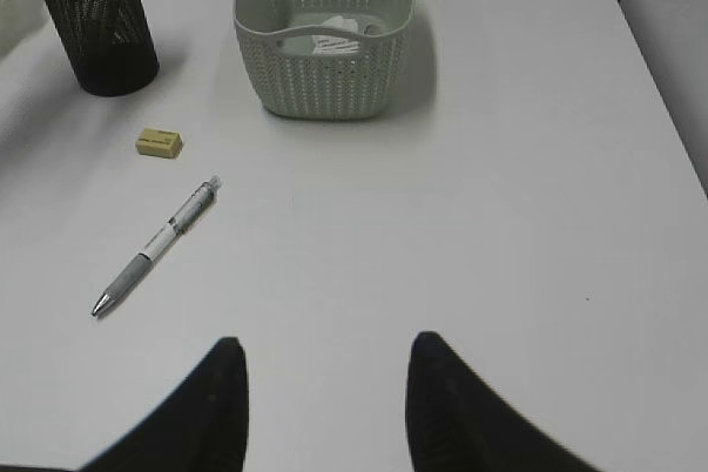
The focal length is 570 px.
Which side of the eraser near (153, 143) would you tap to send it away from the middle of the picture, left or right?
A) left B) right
B
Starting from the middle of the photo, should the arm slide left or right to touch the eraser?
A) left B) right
A
